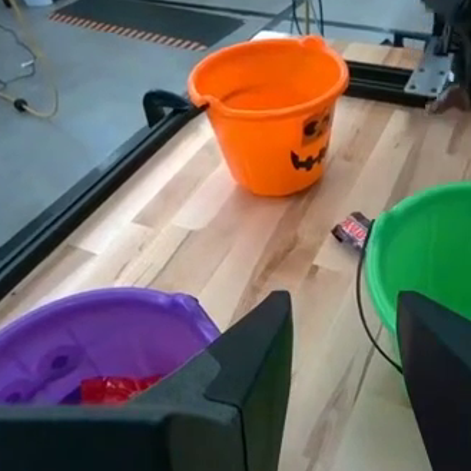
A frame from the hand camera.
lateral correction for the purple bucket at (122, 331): Left: 5.1 inches.
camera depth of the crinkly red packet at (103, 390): 12.8 inches.
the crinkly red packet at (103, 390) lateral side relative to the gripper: Left.
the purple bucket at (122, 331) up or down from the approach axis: Down.
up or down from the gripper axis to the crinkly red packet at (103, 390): Down.
